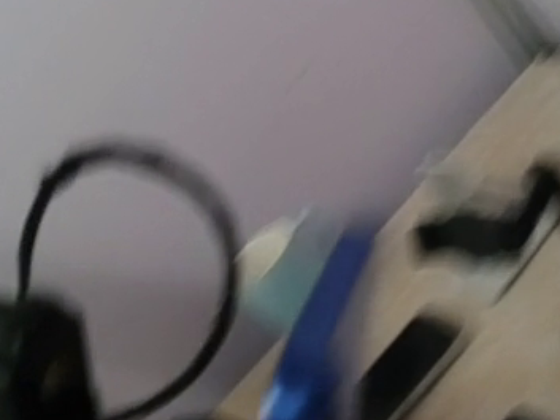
- How far does the surface at (x=251, y=313) lie from the point of view of this shot in inches? No need to be exact. Leave out the unit.
= 35
- How far does the surface at (x=535, y=87) lie from the point of view of this shot in inches? No need to be exact. Leave out the unit.
= 35
- How far does the surface at (x=392, y=29) lie from the point of view of this shot in inches? No need to be exact. Leave out the unit.
= 36
